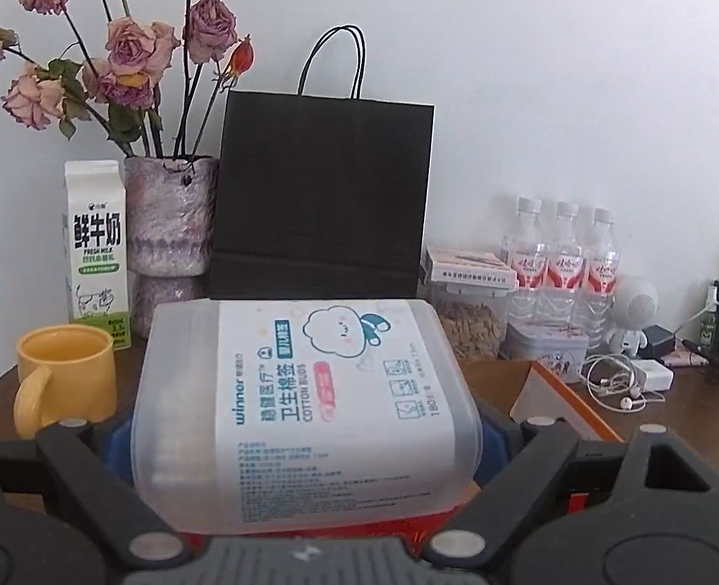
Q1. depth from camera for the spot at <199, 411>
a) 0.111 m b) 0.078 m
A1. a

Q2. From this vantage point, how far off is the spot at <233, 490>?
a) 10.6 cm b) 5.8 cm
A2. a

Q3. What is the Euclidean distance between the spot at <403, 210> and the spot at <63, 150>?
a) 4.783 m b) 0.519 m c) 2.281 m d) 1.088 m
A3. b

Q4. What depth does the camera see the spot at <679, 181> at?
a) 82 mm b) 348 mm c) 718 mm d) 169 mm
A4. c

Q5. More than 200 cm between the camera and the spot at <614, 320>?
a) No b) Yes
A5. a

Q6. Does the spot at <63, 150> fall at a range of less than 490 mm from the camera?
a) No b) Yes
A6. a

